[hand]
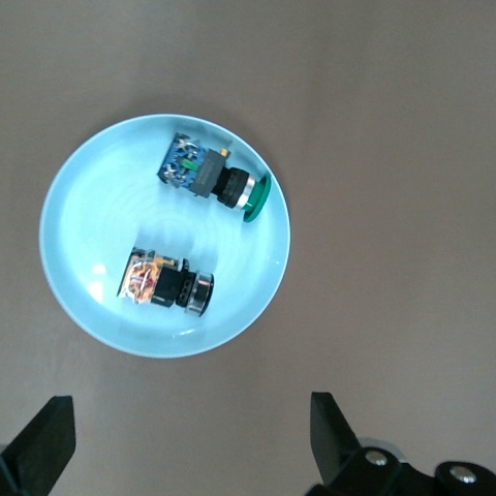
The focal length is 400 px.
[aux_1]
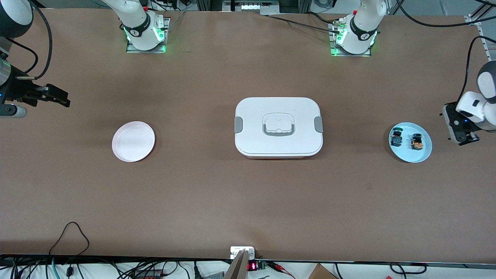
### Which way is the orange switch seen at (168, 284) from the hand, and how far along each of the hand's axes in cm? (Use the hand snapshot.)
left: 2.8; up: 2.7; forward: 13.5

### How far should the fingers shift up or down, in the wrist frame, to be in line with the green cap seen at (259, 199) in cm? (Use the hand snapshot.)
up: 9.0

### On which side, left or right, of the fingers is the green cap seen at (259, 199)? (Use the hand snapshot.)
right

